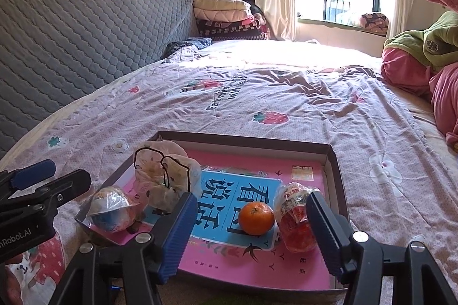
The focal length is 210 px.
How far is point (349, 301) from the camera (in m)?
0.044
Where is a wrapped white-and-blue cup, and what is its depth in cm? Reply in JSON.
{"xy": [114, 208], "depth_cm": 17.0}
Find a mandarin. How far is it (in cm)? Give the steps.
Pixel: (256, 218)
Endpoints: (243, 206), (268, 231)
Size in pixels = √((268 − 243)² + (231 − 206)²) = 35 px
Actual size ≈ 3.6 cm
Distance from the camera = focal length × actual size / size in pixels = 210 × 3.6 / 35 = 21.6 cm
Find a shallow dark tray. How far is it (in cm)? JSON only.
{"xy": [242, 139], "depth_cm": 33.6}
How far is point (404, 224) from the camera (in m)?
0.201
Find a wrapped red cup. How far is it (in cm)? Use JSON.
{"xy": [295, 220], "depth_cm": 17.5}
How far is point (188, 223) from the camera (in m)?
0.095
